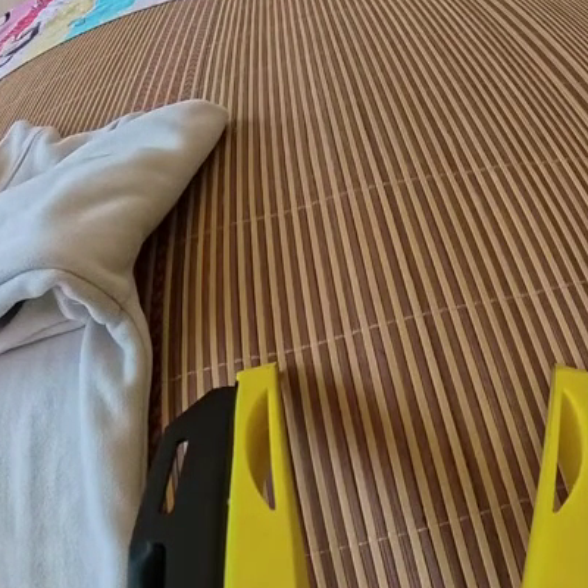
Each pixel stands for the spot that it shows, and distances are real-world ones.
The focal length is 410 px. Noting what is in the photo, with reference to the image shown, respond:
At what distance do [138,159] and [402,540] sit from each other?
0.254 metres

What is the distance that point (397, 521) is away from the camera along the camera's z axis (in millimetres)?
144

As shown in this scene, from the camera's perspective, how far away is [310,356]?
0.193 metres

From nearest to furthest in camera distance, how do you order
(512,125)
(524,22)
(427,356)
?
(427,356), (512,125), (524,22)

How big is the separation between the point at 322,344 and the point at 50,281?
0.441 ft

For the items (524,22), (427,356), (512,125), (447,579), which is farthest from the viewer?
(524,22)

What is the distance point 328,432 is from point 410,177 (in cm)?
15.6

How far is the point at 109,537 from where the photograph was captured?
17.1 cm

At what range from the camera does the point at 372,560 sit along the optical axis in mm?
139

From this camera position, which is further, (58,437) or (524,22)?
(524,22)

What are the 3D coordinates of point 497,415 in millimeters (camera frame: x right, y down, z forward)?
(85, 50, 155)

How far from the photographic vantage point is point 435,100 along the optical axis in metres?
0.280

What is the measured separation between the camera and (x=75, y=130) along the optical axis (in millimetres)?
395

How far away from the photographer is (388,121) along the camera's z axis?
0.275 meters

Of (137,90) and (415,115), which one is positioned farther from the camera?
(137,90)

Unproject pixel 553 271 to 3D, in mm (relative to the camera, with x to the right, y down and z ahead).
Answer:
(129, -16, 184)

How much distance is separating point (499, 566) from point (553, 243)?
165 mm

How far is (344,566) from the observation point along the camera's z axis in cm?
14.1

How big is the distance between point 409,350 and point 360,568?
9.7 cm

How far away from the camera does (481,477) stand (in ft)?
0.470

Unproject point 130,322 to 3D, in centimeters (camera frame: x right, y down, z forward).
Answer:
(-8.1, 1.1, 20.1)

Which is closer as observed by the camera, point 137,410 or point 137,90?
point 137,410

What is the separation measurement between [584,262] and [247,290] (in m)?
0.179
